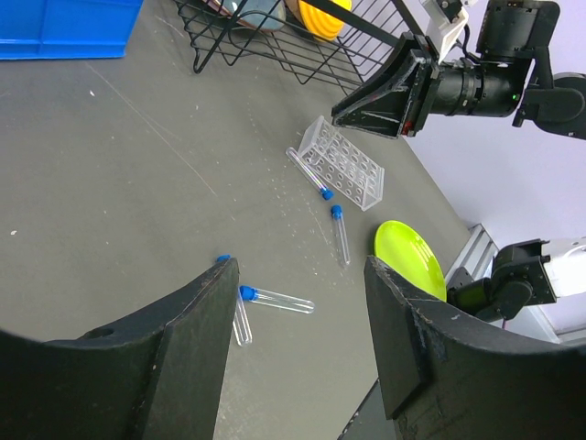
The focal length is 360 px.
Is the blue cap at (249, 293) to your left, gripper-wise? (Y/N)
Y.
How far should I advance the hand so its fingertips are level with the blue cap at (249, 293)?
8.2 centimetres.
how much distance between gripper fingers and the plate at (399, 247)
41.9 centimetres.
